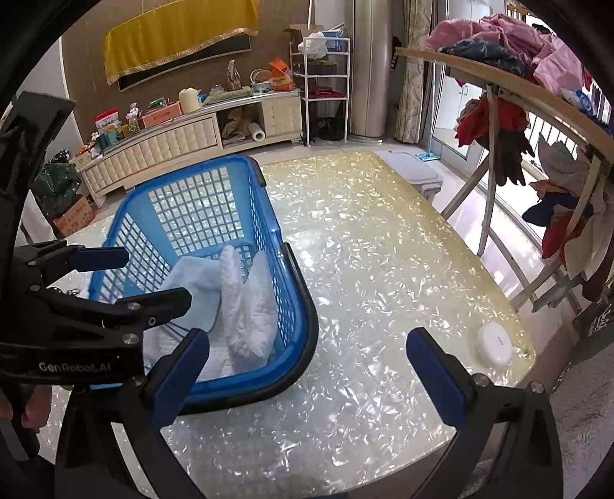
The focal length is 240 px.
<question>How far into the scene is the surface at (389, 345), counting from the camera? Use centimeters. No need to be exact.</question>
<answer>24 centimeters.</answer>
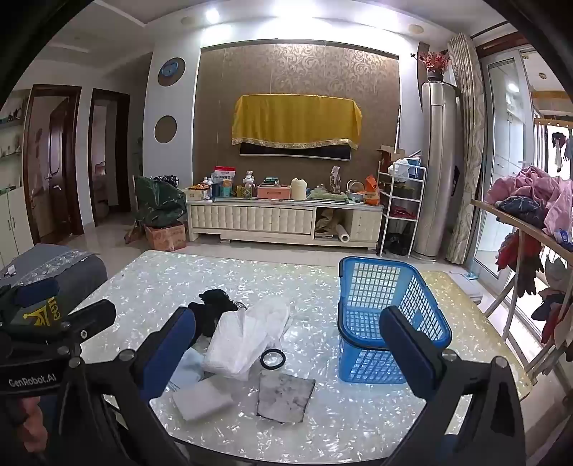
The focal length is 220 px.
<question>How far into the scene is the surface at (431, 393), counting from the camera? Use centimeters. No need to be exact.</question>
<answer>5 centimeters.</answer>
